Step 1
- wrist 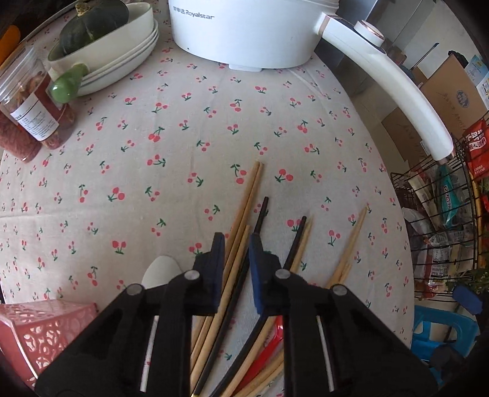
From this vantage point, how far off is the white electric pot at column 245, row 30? Depth: 13.7 cm.
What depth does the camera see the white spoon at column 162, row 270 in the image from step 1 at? It's roughly 12.6 cm from the lens.
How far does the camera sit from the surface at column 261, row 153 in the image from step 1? 16.9 cm or so.
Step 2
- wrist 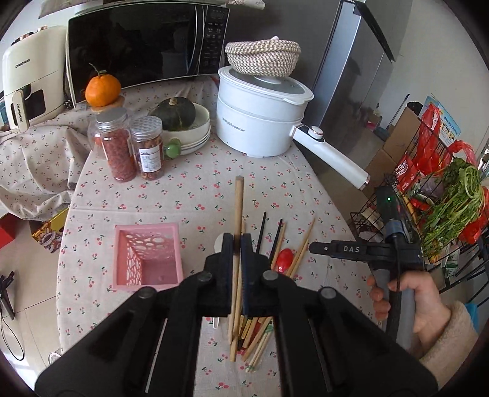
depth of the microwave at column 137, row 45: It's about 31.3 cm away.
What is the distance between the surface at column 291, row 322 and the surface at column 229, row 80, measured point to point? Somewhere around 39.2 cm.
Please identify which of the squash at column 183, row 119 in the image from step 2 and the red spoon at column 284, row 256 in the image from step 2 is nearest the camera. The red spoon is nearer.
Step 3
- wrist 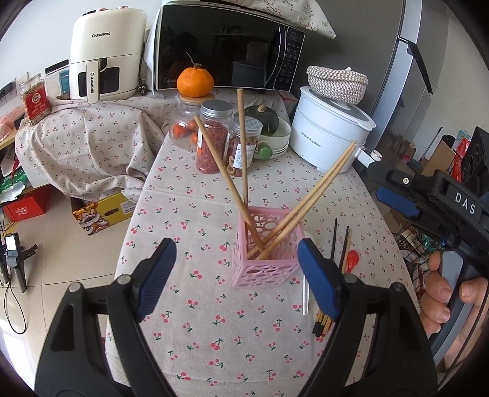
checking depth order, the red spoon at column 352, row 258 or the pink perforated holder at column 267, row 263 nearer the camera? The pink perforated holder, I think.
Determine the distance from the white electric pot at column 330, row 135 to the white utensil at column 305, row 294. I get 35.3 cm.
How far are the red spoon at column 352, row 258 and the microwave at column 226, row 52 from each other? About 57.3 cm apart.
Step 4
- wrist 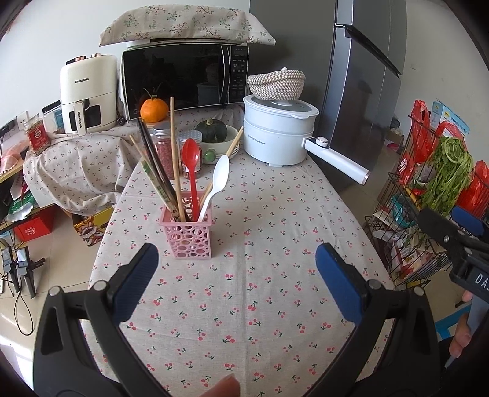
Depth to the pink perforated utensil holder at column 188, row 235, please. It's 27.6 cm away.
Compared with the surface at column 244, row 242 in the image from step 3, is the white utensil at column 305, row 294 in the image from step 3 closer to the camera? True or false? False.
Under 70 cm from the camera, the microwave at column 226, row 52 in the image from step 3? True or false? True.
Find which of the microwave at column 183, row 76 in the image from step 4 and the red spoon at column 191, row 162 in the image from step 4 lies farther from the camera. That would be the microwave.
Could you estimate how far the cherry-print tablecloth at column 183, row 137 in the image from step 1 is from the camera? It's about 16.3 cm away.
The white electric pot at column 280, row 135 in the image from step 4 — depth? I'd estimate 48.0 cm.
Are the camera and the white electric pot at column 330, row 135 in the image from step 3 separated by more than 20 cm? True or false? True.
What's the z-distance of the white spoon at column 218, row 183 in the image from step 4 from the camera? Roughly 26.9 cm.
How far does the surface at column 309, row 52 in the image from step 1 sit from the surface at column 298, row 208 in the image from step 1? Best guess: 20.4 cm.
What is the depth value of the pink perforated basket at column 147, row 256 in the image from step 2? Around 24.1 cm.
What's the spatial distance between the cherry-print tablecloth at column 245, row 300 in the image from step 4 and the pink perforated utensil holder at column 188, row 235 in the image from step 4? Roughly 13.6 cm in a straight line.
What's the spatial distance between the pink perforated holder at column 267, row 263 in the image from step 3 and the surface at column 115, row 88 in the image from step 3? Best guess: 55.1 cm.
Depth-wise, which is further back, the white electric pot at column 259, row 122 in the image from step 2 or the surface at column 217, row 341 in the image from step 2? The white electric pot at column 259, row 122 in the image from step 2, it's more distant.
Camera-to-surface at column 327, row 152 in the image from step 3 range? Around 42.8 cm.
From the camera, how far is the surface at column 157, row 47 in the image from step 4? The camera is 41.1 cm from the surface at column 157, row 47 in the image from step 4.
